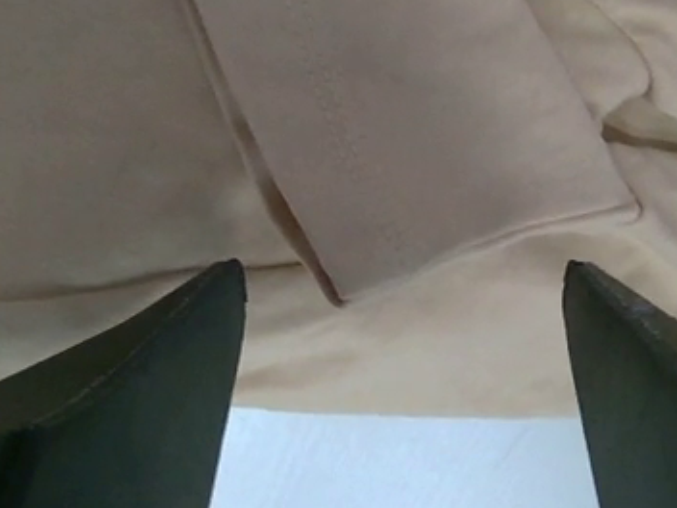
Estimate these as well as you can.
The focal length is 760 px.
I need to know if the point at [574, 201] is closer than 0.1 m to the camera. Reply YES or NO.
NO.
I need to know if the point at [331, 45] is closer than 0.33 m to the camera. Reply YES or NO.
YES.
I need to know if the point at [343, 480] is closer than 0.49 m to the camera. Reply YES or NO.
YES.
I need to know if the point at [522, 341] is closer than 0.1 m to the camera. Reply YES or NO.
NO.
